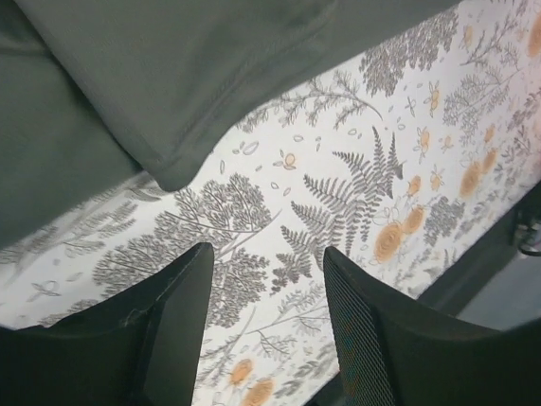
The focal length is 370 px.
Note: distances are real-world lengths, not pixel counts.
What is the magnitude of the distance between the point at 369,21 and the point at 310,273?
0.592 feet

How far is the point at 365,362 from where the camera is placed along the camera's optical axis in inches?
3.29

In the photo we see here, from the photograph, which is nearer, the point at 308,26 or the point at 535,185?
the point at 308,26

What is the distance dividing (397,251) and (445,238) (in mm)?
100

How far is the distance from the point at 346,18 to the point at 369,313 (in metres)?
0.194

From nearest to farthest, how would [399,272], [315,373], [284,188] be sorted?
[284,188], [315,373], [399,272]

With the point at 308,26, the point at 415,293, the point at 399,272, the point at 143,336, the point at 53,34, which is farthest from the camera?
the point at 415,293

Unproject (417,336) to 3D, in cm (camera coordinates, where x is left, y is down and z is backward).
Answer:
(-2.3, 2.1, -5.8)

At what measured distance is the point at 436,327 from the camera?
6.8cm

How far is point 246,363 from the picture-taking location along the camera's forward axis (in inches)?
10.84

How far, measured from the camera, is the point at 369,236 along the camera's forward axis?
0.322 meters

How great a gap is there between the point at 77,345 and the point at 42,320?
153 millimetres

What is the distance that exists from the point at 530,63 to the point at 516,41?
0.055m

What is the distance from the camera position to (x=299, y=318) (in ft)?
0.980

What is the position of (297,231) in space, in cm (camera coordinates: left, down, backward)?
(-1.9, 2.0, -26.2)

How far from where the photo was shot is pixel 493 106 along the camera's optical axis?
0.391m

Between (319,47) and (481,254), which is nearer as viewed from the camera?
(319,47)

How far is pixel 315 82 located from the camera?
22.9 centimetres

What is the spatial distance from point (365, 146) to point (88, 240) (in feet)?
0.651

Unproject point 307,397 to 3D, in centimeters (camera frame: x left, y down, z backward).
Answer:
(-3.5, 18.4, -34.8)

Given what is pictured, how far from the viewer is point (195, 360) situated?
123 mm

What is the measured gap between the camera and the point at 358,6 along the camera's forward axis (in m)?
0.224

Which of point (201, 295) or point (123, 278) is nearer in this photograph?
point (201, 295)
